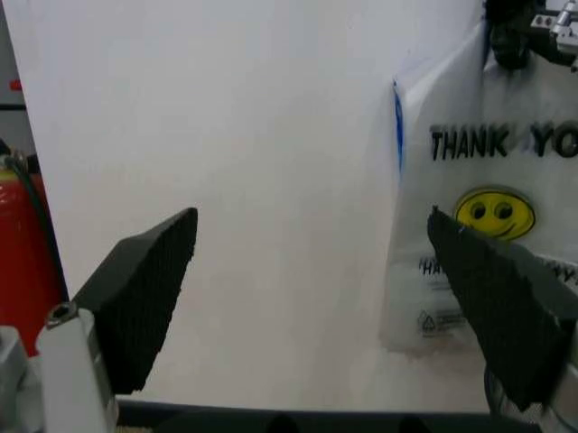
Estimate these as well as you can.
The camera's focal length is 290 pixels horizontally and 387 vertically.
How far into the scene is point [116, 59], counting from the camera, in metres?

That's 0.479 m.

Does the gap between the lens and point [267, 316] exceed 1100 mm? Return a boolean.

false

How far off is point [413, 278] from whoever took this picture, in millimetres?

Maybe 428 mm.

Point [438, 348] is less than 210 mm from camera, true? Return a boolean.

false

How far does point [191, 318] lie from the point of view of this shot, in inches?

Roughly 22.3 in from the viewpoint.

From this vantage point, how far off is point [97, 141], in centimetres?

51.3 cm or so.

